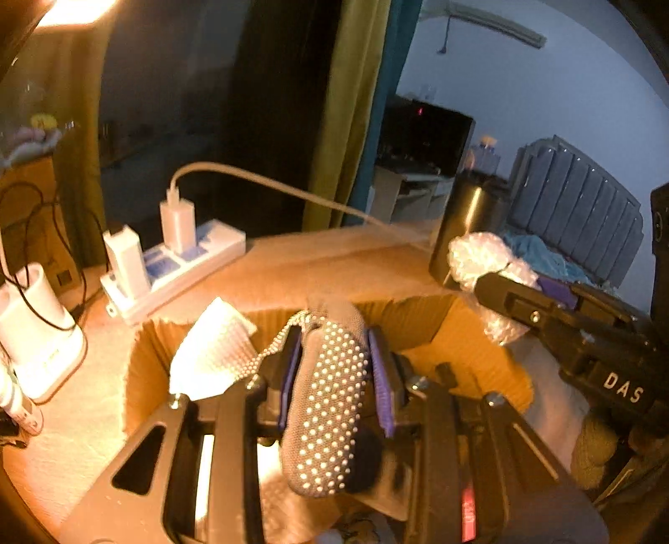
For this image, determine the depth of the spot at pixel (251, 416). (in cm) 6.5 centimetres
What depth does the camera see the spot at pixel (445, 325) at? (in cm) 23.1 centimetres
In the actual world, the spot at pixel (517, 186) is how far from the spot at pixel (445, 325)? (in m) 1.906 metres
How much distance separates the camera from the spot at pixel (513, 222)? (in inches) 62.9 inches
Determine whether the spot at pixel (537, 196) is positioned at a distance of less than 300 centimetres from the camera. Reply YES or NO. YES
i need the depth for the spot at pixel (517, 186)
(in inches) 58.1 inches
